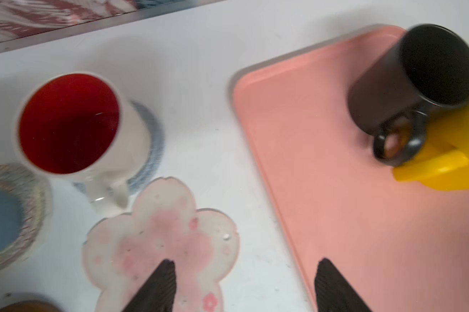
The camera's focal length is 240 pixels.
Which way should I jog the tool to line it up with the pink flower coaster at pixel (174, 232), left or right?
left
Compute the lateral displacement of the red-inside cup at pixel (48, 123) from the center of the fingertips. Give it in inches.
6.8 inches left
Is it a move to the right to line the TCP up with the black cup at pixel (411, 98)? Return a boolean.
true
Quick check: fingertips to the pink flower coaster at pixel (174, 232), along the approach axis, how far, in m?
0.122 metres
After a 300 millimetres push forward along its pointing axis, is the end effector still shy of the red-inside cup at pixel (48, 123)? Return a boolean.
false
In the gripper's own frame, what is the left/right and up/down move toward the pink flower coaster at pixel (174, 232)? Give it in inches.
2.8 inches left; 4.5 inches down
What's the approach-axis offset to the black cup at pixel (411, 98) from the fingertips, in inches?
5.7 inches
